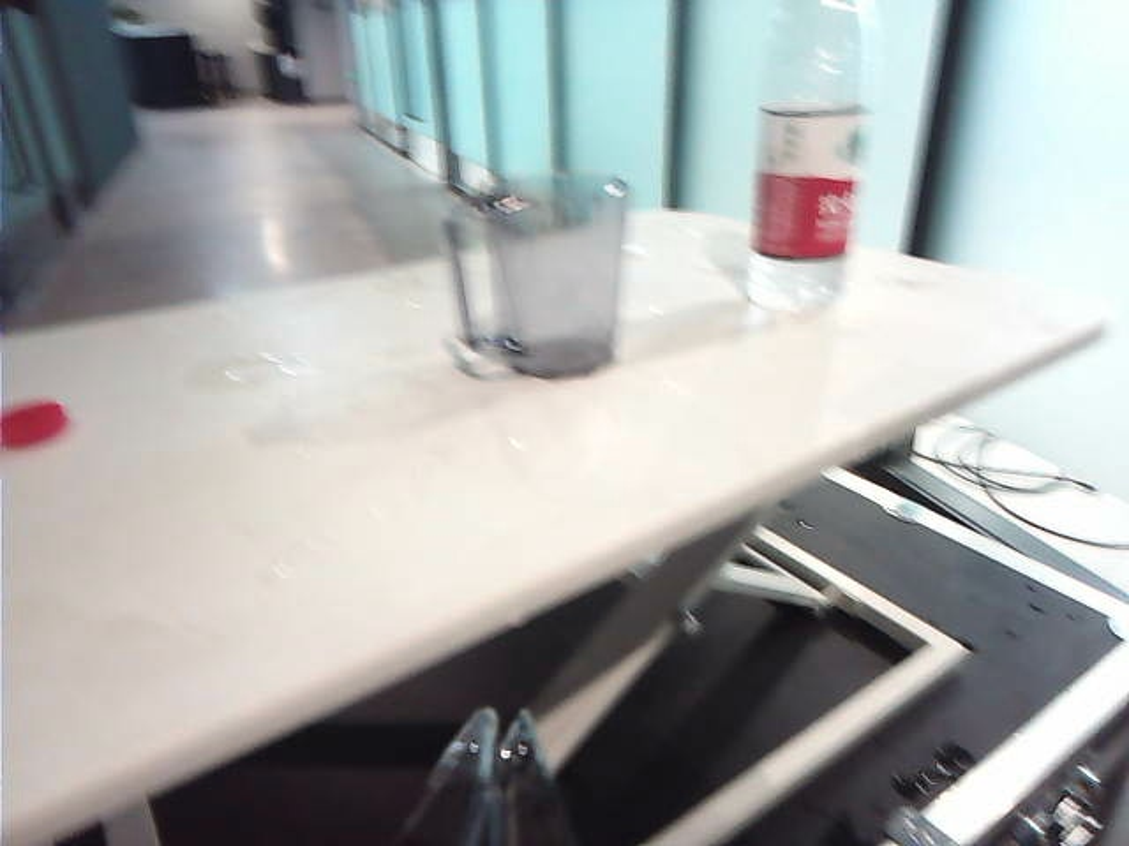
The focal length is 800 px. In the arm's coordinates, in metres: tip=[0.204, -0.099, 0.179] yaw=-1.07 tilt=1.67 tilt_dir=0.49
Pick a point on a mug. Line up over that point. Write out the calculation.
Mug: at (547, 272)
Spot straight below the gripper: below the image
Gap right in the image ≈ -0.011 m
Gap up in the image ≈ 0.355 m
Image right, in the arm's axes = (cos(yaw), sin(yaw)) = (cos(-1.07), sin(-1.07)) = (0.480, -0.877)
Image up, in the arm's axes = (-sin(yaw), cos(yaw)) = (0.877, 0.480)
Move = gap right × image right + gap up × image up = -0.011 × (0.480, -0.877) + 0.355 × (0.877, 0.480) = (0.306, 0.180) m
Goal = tip + move = (0.204, -0.099) + (0.306, 0.180) = (0.510, 0.081) m
Distance to move = √(0.306² + 0.180²) = 0.355 m
Lined up already (within 0.02 m)? 0.355 ≥ 0.02, so no
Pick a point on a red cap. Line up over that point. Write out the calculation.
Red cap: at (30, 425)
Spot straight below the gripper: below the image
Gap right in the image ≈ -0.275 m
Gap up in the image ≈ 0.299 m
Image right, in the arm's axes = (cos(yaw), sin(yaw)) = (cos(-1.07), sin(-1.07)) = (0.480, -0.877)
Image up, in the arm's axes = (-sin(yaw), cos(yaw)) = (0.877, 0.480)
Move = gap right × image right + gap up × image up = -0.275 × (0.480, -0.877) + 0.299 × (0.877, 0.480) = (0.130, 0.385) m
Goal = tip + move = (0.204, -0.099) + (0.130, 0.385) = (0.334, 0.286) m
Distance to move = √(0.130² + 0.385²) = 0.406 m
Lined up already (within 0.02 m)? 0.406 ≥ 0.02, so no
